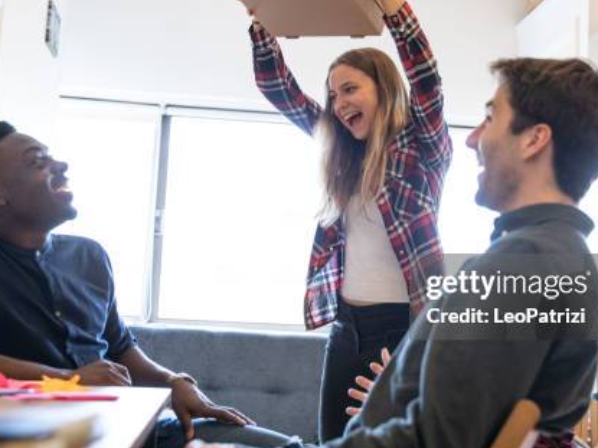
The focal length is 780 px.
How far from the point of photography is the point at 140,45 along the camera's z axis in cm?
346

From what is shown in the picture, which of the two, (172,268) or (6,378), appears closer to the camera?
(6,378)

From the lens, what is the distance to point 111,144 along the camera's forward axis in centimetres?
361

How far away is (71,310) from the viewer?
163 cm

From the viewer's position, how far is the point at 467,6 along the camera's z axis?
3.63 m

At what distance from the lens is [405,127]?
167 cm

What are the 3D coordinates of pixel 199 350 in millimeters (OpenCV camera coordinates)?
(-370, 472, 2942)

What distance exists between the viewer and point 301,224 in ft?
11.8

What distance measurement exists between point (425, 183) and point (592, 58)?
1667mm

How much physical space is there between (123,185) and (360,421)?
2.84m

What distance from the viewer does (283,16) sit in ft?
5.41

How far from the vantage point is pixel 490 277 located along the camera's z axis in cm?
83

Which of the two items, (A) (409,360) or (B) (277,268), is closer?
(A) (409,360)

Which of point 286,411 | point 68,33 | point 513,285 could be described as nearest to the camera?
point 513,285

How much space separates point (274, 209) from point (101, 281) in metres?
1.87

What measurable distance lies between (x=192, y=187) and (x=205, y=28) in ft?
2.38

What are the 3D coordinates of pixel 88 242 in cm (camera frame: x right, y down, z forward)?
(-48, 4, 179)

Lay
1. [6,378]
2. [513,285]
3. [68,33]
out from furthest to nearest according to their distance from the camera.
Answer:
[68,33], [6,378], [513,285]

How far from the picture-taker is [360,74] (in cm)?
170

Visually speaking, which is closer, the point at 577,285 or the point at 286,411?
the point at 577,285

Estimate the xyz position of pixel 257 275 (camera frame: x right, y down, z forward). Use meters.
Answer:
(-0.19, 0.24, 3.58)

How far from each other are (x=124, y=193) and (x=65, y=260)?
74.9 inches

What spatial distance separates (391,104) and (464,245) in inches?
79.4
